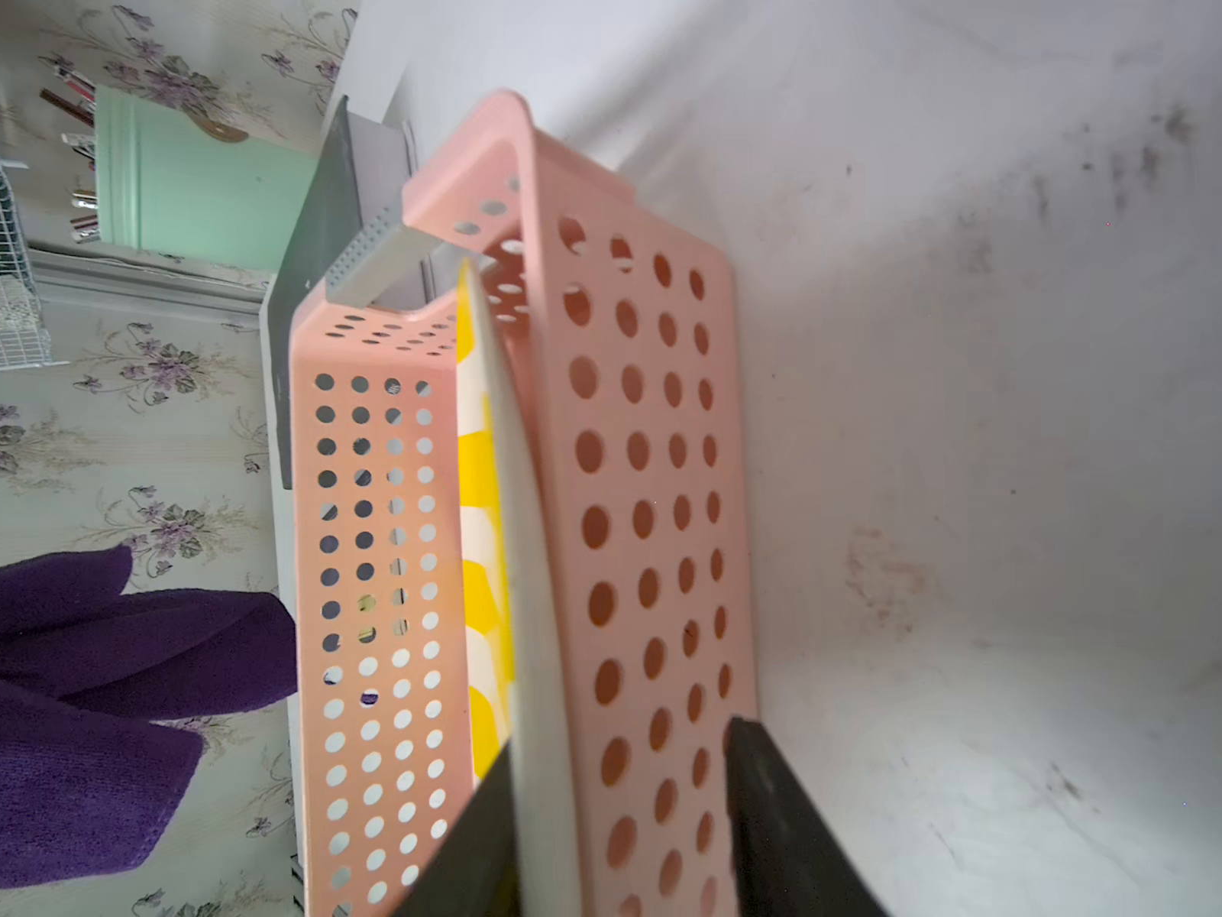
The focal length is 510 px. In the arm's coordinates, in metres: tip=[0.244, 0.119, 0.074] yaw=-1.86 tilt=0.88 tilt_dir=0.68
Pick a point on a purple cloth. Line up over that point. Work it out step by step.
Purple cloth: at (37, 663)
Spot straight below the gripper: (818, 644)
Error right in the picture ≈ -0.315 m
Error up in the picture ≈ -0.049 m
Picture right, in the arm's axes = (cos(yaw), sin(yaw)) = (cos(-1.86), sin(-1.86)) = (-0.285, -0.958)
Picture up, in the arm's axes = (-sin(yaw), cos(yaw)) = (0.958, -0.285)
Move = error right × picture right + error up × picture up = -0.315 × (-0.285, -0.958) + (-0.049) × (0.958, -0.285) = (0.043, 0.316) m
Goal = tip + move = (0.244, 0.119) + (0.043, 0.316) = (0.287, 0.435) m
Distance to move = √(0.043² + 0.316²) = 0.319 m
Lined up already (within 0.02 m)? 0.319 ≥ 0.02, so no
